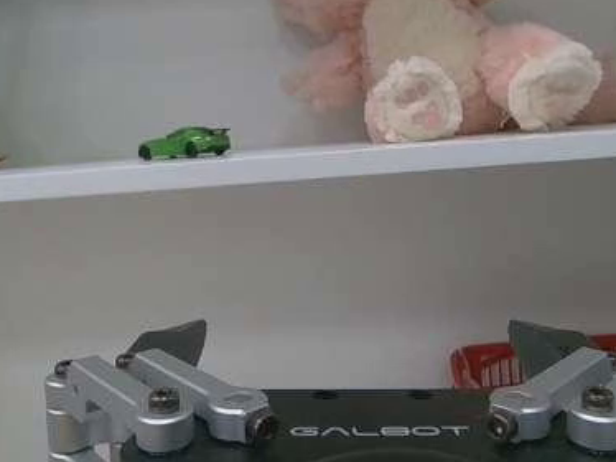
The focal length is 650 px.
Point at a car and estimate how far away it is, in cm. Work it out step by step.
Position in the image: (186, 144)
Edge pixels: (139, 146), (230, 139)
Apparent size = sqrt((230 - 139)^2 + (146 - 139)^2) = 91 px
Actual size ≈ 7.8 cm
Distance from the camera = focal length * actual size / apparent size = 650 * 7.8 / 91 = 55.7 cm
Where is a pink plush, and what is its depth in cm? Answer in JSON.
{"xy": [414, 12], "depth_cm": 56.4}
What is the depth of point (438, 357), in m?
0.709
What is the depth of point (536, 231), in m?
0.695
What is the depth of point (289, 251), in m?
0.700
